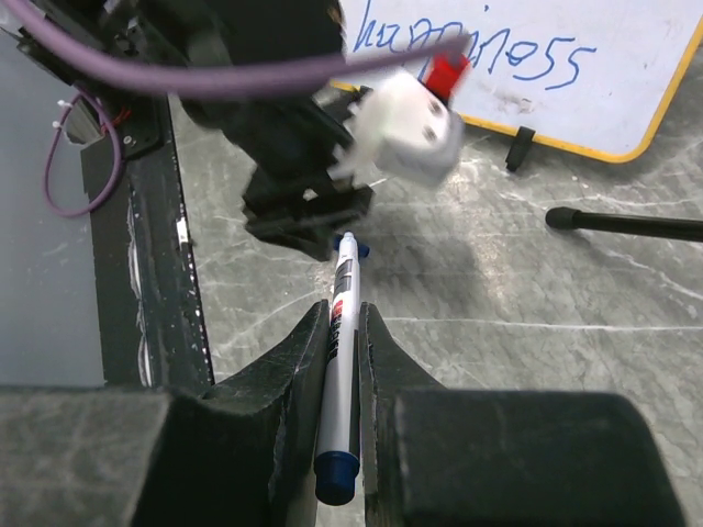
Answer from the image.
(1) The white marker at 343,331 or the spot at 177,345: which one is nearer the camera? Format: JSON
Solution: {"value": "white marker at 343,331"}
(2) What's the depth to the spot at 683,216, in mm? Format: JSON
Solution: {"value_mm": 328}
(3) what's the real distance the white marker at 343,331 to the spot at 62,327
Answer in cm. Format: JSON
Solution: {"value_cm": 46.1}
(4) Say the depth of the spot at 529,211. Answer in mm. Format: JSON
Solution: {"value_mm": 362}
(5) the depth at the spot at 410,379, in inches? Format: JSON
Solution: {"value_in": 3.4}
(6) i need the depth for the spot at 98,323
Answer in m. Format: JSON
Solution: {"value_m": 0.451}
